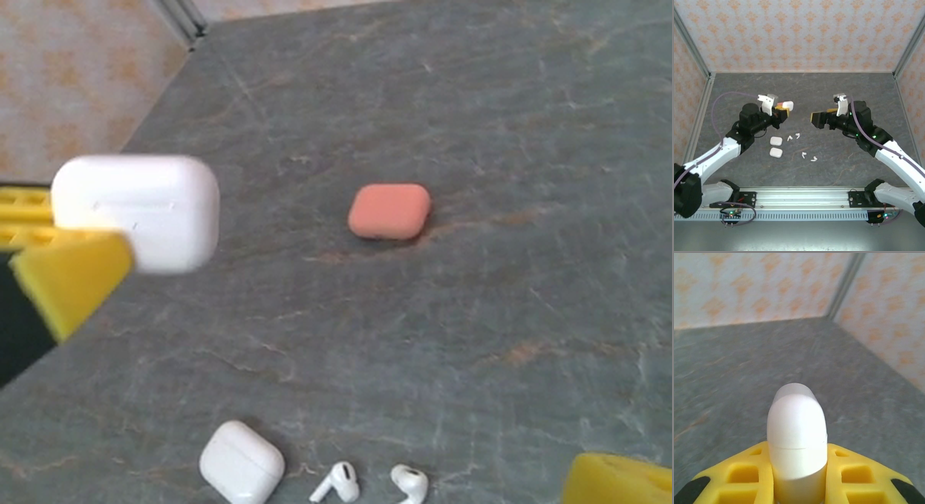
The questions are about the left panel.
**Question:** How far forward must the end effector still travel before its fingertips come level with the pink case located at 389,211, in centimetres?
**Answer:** 34.2 centimetres.

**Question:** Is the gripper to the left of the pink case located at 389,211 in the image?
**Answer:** Yes.

